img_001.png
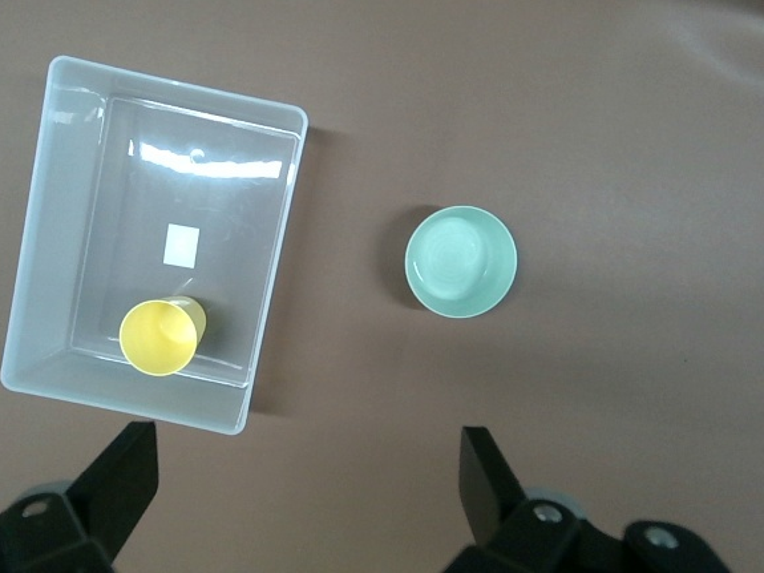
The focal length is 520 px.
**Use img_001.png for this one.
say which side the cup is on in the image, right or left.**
left

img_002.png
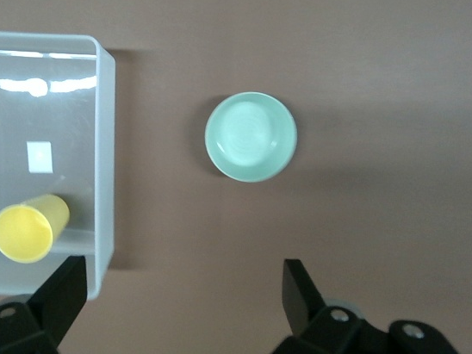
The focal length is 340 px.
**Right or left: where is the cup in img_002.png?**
left

